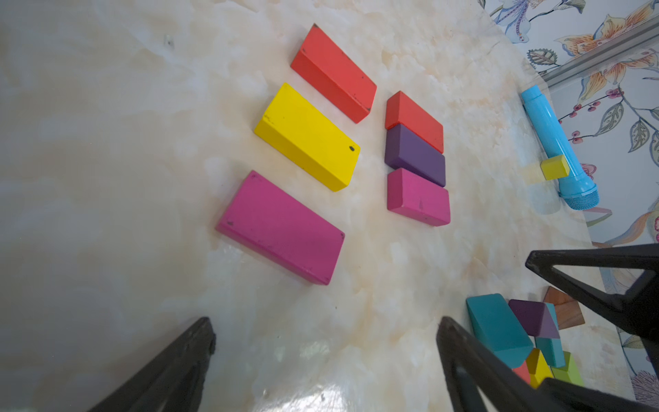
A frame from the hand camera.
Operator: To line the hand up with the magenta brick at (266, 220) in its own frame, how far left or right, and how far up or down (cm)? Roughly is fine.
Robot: Go 3cm left and 3cm up.
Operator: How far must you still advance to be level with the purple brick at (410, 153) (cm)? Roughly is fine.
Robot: About 11cm, forward only.
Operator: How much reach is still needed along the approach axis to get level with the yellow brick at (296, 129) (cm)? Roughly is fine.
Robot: Still 7cm.
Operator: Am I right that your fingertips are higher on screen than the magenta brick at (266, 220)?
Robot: No.
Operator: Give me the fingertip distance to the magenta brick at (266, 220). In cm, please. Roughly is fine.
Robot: Roughly 5cm.
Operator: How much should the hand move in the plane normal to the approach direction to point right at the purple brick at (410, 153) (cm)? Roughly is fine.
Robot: Move 7cm right and 4cm up.
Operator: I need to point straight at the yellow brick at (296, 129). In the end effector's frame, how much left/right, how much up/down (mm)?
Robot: Shift 16mm left and 63mm up.
